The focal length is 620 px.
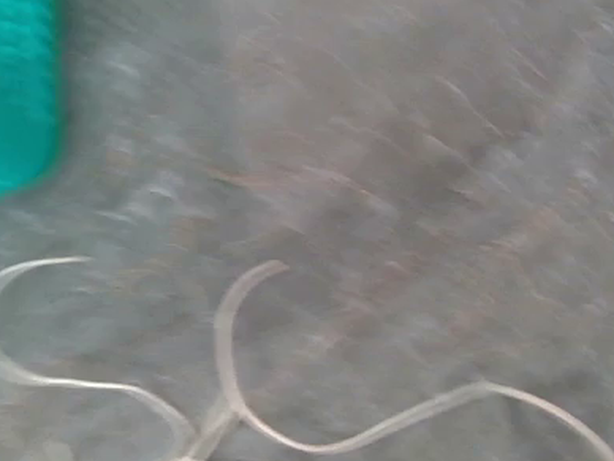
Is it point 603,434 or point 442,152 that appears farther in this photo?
point 442,152

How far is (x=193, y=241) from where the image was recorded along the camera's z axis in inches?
8.89

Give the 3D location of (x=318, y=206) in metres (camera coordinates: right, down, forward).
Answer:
(0.004, -0.008, 0.211)

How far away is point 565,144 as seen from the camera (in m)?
0.187

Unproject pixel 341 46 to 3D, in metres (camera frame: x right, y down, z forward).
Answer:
(0.012, -0.066, 0.226)

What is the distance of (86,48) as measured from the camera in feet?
0.900

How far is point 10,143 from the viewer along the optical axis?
228 millimetres

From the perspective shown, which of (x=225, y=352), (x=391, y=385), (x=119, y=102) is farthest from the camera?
(x=119, y=102)

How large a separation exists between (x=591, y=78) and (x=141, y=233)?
0.163 m

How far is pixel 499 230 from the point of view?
0.187m

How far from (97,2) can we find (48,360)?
0.159m

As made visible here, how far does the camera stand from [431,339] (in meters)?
0.185

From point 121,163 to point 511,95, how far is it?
0.149 meters

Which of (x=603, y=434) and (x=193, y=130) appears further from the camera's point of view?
(x=193, y=130)

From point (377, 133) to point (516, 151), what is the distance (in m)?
0.045

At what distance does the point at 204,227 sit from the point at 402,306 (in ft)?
0.259

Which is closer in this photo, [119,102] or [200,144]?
[200,144]

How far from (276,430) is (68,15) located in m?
0.211

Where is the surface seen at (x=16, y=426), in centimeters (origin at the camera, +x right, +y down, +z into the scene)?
(-11.3, 7.6, 23.2)

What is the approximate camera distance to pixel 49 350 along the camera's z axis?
23.6 centimetres

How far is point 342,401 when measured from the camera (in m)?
0.190

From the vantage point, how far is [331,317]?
19.9cm

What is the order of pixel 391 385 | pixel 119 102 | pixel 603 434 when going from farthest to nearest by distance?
pixel 119 102 > pixel 391 385 > pixel 603 434
